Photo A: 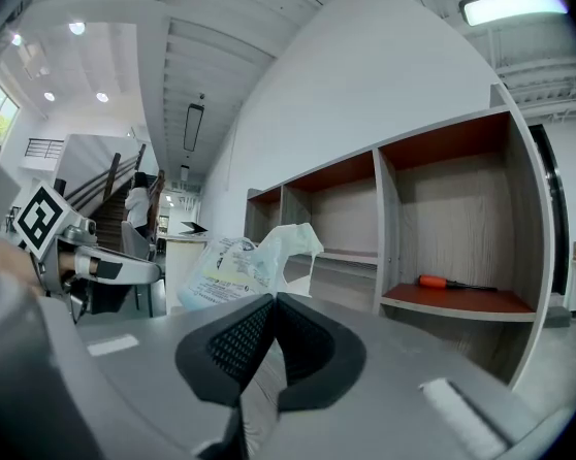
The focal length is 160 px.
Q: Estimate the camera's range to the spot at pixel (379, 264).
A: 24.4 centimetres.
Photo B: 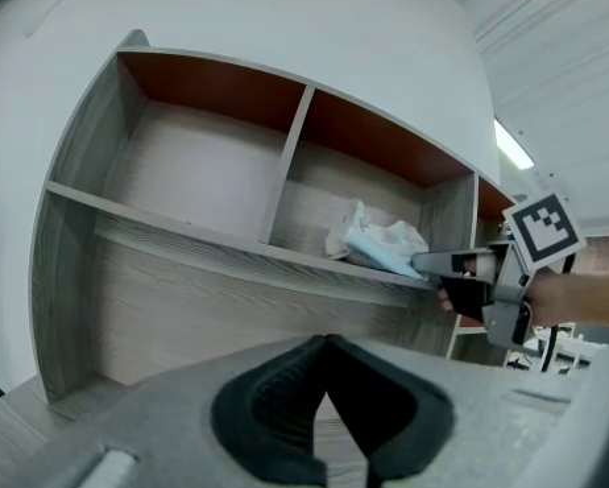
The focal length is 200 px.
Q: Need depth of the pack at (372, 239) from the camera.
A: 23.0 centimetres.
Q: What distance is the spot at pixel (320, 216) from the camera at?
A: 34.8 centimetres.
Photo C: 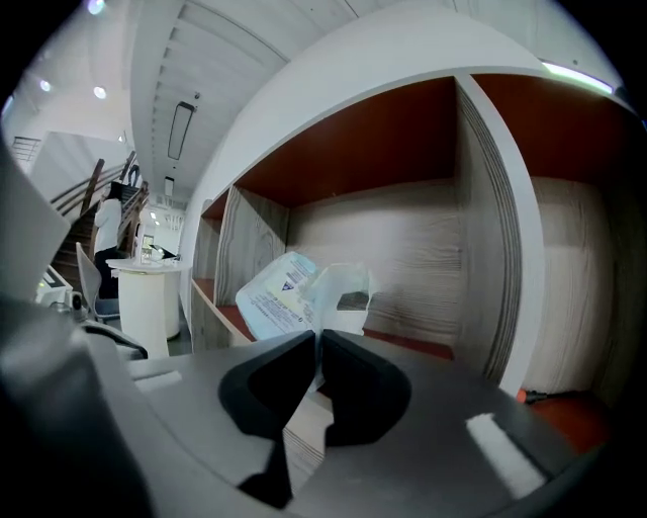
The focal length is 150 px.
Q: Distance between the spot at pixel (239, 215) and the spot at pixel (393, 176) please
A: 23.9 centimetres.
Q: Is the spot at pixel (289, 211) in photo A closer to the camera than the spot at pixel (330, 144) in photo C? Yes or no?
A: No.
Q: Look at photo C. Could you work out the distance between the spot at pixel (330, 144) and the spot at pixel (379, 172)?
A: 7.4 centimetres.
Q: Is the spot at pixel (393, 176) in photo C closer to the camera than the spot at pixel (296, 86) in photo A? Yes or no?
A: Yes.
